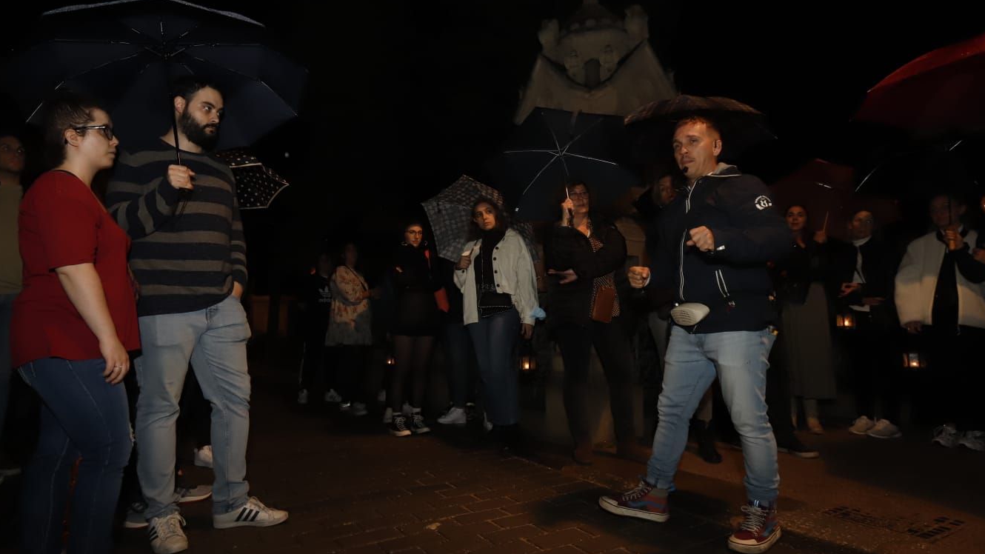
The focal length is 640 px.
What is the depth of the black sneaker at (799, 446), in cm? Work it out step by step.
Opposite edges: (776, 440), (818, 452)
Physical span across the line of sight ~ 35.5 cm
Apparent span = sqrt((818 - 776)**2 + (452 - 440)**2) = 44 px
Depth = focal length * physical span / apparent span = 640 * 35.5 / 44 = 516.4 cm
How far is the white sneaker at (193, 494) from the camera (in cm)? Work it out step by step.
Opposite edges: (175, 495), (212, 492)
Physical span across the line of sight ~ 24.4 cm
Apparent span = sqrt((212 - 175)**2 + (495 - 492)**2) = 37 px
Depth = focal length * physical span / apparent span = 640 * 24.4 / 37 = 422.1 cm
